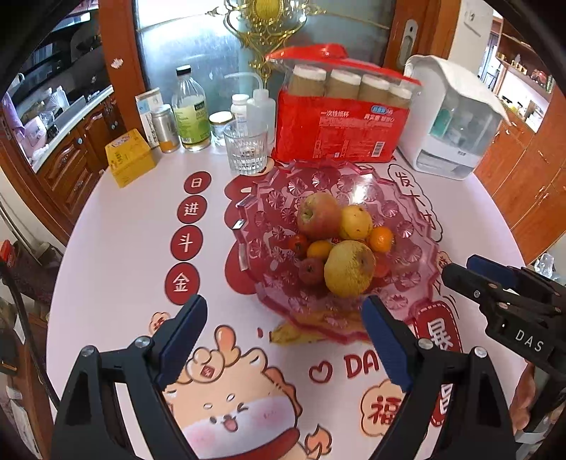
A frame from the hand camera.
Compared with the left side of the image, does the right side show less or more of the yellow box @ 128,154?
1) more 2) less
2

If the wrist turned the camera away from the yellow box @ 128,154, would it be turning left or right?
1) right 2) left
1

